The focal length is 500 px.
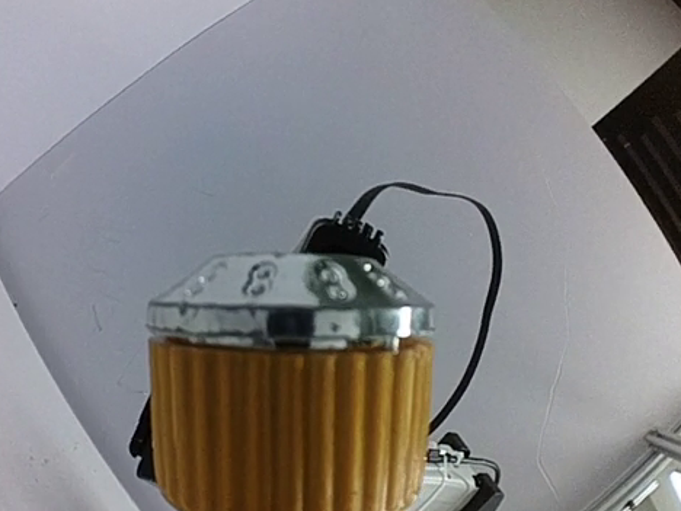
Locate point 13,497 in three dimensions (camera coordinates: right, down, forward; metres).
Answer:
(-0.369, 0.284, 0.436)

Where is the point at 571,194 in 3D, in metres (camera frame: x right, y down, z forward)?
(0.374, -0.096, 0.741)

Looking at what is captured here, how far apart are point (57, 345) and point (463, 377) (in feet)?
2.111

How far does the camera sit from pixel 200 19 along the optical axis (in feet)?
2.424

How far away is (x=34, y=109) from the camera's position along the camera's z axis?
63.9 centimetres

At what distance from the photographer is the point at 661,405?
0.709 meters

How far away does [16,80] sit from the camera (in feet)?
1.850

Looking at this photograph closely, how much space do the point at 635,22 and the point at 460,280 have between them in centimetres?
128.9

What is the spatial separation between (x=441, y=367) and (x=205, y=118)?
1.750 feet

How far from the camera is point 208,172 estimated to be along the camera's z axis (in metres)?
0.745

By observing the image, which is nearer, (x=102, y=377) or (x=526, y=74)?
(x=102, y=377)

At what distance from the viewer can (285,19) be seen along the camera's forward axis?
77.2 cm

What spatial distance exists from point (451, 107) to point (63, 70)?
0.604 m

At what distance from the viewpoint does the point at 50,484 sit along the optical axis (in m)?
0.512

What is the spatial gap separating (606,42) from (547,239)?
101.5 centimetres

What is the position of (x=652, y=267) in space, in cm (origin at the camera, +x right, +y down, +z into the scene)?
(53.1, 2.2, 72.9)

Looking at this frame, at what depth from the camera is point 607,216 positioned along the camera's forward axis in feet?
2.419

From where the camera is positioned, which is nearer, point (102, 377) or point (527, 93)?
point (102, 377)

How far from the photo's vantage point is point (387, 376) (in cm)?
5.6

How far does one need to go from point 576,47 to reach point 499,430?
3.910ft

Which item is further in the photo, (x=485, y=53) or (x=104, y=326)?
(x=485, y=53)
